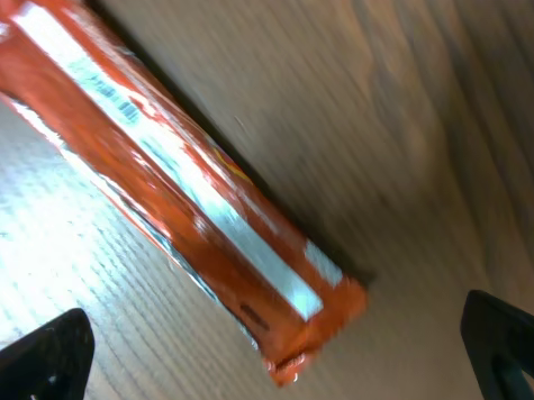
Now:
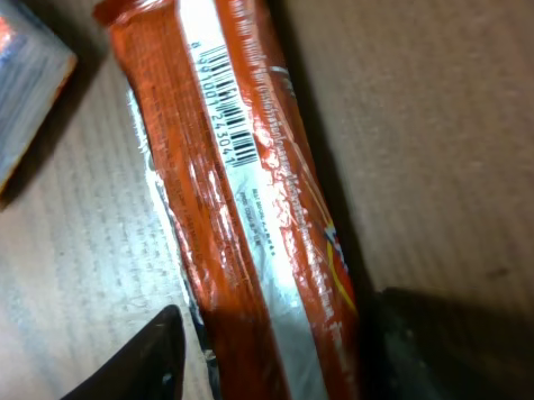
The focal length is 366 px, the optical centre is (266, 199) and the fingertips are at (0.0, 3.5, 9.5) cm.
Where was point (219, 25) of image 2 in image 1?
[70, 35]
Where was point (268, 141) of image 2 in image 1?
[143, 100]
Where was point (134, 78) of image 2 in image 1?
[20, 90]
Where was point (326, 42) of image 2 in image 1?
[156, 33]
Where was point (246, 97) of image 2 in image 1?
[115, 78]
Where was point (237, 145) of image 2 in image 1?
[126, 113]
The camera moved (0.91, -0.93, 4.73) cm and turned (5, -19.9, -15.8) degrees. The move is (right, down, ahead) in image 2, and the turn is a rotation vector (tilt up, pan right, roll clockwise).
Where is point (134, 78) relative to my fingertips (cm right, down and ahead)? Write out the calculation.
Same point in image 1: (20, 90)
Lens distortion: small
Corrected for the turn = (20, 90) rotated by (-5, 19.9, 15.8) degrees = (204, 99)
Shift in x = 204 - 134 = 70 px
Pixels from centre = 204 - 266 = -62 px
Depth = (focal length * move right - pixels from centre * move ahead) / shift = (366 * 0.91 - (-62) * 4.73) / 70 = (333.06 - (-293.26)) / 70 = 626.32 / 70 = 8.9 cm
Right of the camera = (x - centre x) * depth / focal length = (134 - 266) * 8.9 / 366 = -3.2 cm
Down from the camera = (y - centre y) * depth / focal length = (78 - 199) * 8.9 / 366 = -2.9 cm
Offset = (right, down, depth) - fingertips = (-3.2, -2.9, 8.9) - (0.0, 3.5, 9.5) = (-3.2, -6.4, -0.6) cm
Between the fingers? no
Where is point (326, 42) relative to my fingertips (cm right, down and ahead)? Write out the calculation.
Same point in image 1: (156, 33)
Lens distortion: small
Corrected for the turn = (156, 33) rotated by (-5, 19.9, 15.8) degrees = (328, 68)
Shift in y = 68 - 42 = 26 px
Pixels from centre = 68 - 199 = -131 px
Depth = (focal length * move down - pixels from centre * move ahead) / shift = (366 * (-0.93) - (-131) * 4.73) / 26 = (-340.38 - (-619.63)) / 26 = 279.25 / 26 = 10.7 cm
Right of the camera = (x - centre x) * depth / focal length = (326 - 266) * 10.7 / 366 = 1.8 cm
Down from the camera = (y - centre y) * depth / focal length = (42 - 199) * 10.7 / 366 = -4.6 cm
Offset = (right, down, depth) - fingertips = (1.8, -4.6, 10.7) - (0.0, 3.5, 9.5) = (1.8, -8.1, 1.2) cm
Between the fingers? no
